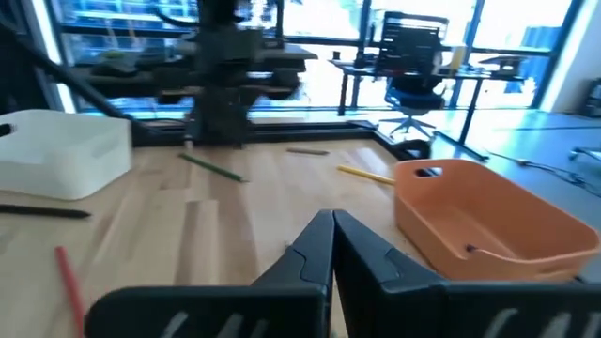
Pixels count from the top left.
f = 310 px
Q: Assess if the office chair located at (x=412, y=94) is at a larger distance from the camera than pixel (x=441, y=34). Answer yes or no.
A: yes
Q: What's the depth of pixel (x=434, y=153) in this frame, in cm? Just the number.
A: 302.8
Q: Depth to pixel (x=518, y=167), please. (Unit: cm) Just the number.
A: 283.0
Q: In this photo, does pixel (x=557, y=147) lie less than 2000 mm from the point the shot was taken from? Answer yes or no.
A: no
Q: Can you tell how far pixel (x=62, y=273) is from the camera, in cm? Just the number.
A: 30.9
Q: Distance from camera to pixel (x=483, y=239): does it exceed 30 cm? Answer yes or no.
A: yes
